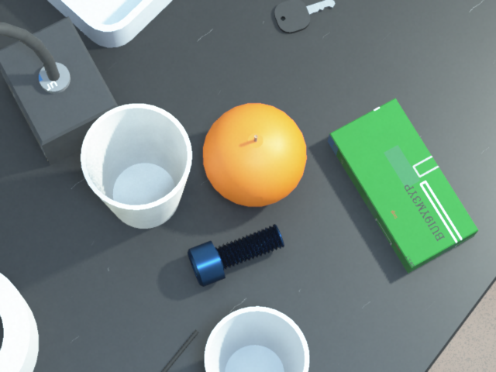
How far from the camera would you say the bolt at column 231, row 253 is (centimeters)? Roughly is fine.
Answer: 102
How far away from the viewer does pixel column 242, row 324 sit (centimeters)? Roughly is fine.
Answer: 97
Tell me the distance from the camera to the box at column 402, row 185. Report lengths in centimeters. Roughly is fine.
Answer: 104
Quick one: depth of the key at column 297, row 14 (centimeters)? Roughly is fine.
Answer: 110
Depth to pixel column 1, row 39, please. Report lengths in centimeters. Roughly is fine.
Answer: 109
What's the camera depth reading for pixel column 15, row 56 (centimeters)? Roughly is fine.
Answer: 103
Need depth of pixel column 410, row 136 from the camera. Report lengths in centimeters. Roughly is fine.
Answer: 105
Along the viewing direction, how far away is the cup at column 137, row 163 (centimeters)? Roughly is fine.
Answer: 106
